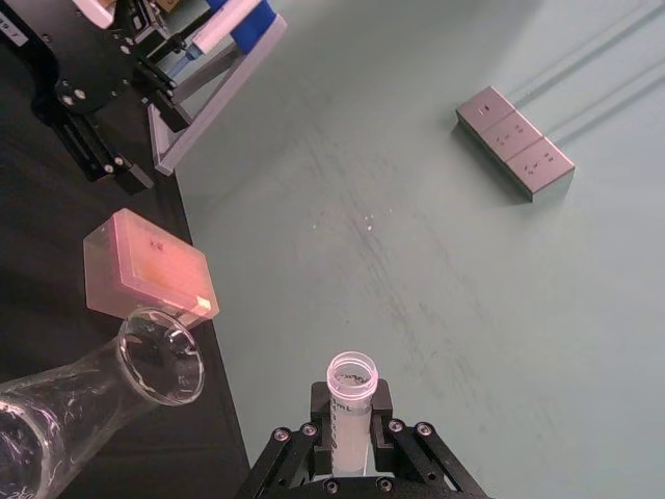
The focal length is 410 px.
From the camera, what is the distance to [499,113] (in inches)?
32.20

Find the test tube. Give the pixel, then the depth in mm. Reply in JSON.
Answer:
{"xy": [350, 398], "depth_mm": 142}

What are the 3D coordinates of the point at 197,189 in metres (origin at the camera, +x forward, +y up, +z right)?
(1.160, 0.173, -0.377)

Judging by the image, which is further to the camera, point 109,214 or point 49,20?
point 109,214

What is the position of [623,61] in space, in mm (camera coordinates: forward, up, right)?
(789, 367, 570)

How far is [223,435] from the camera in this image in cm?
41.8

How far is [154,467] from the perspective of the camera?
324 millimetres

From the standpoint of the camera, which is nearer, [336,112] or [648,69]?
[648,69]

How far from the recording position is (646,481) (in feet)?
1.822

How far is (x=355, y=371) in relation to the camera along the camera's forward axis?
0.148m

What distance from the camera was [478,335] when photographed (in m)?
0.716

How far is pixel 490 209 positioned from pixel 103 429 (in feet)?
2.491

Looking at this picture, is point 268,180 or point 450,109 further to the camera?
point 268,180

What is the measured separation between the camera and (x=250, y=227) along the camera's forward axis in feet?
3.356

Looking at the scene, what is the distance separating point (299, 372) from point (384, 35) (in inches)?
34.54

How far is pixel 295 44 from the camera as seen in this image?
3.987 ft

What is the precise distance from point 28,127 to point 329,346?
0.605 m

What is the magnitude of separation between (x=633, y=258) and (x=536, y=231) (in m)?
0.151
